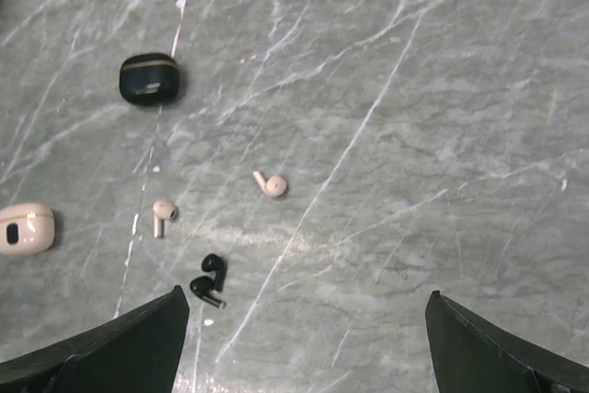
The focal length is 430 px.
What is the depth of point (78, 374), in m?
0.09
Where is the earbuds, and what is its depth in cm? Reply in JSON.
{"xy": [162, 215], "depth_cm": 35.4}
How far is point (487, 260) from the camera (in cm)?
31.1
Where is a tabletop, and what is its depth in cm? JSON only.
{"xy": [453, 158], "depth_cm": 32.6}
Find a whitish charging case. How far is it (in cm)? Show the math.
Pixel: (23, 228)
Opposite edges: (24, 203), (24, 255)
Size in pixels = 255 − 203 = 52 px
Real size ≈ 4.5 cm
Distance = focal length × real size / size in pixels = 430 × 4.5 / 52 = 37.2 cm
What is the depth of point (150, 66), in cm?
35.9
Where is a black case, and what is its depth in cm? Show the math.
Pixel: (147, 79)
Opposite edges: (119, 78), (179, 78)
Size in pixels = 179 − 119 = 60 px
Real size ≈ 5.3 cm
Distance = focal length × real size / size in pixels = 430 × 5.3 / 60 = 38.0 cm
